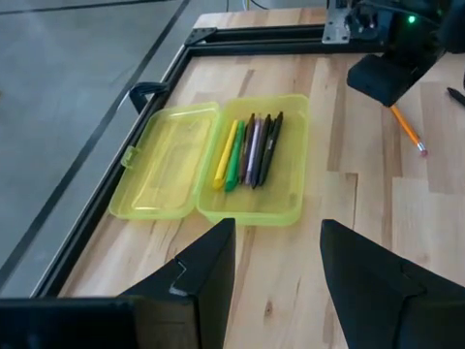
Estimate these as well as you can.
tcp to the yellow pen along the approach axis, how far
~33.9 cm.
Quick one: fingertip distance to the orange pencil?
~42.8 cm.
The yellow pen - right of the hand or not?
Nope.
